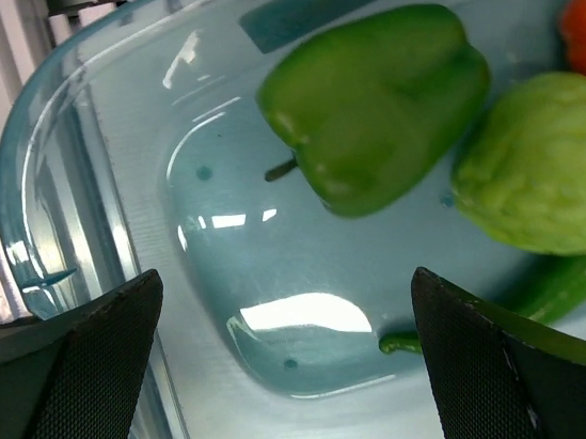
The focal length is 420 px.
How far into the scene is the pale green fruit at (548, 167), counting from the camera?
About 15.7 centimeters.
Depth estimate for the surface at (4, 245), please.
About 22.2 centimeters.
What is the direct line distance between the surface at (107, 341) and the pale green fruit at (548, 167)?
About 16.2 centimeters.
From this vantage point, how far off is the surface at (203, 80)?
About 22.3 centimeters.
By how much does the camera's distance to the surface at (463, 172) exceed its distance to the surface at (107, 341)?
About 8.6 centimeters.
how far is it the pepper at (377, 103) to the surface at (207, 22)
About 11.2 centimeters.
What's the camera's distance to the pepper at (377, 103)?
About 15.4 centimeters.
distance from camera to the surface at (237, 351)?
About 25.7 centimeters.
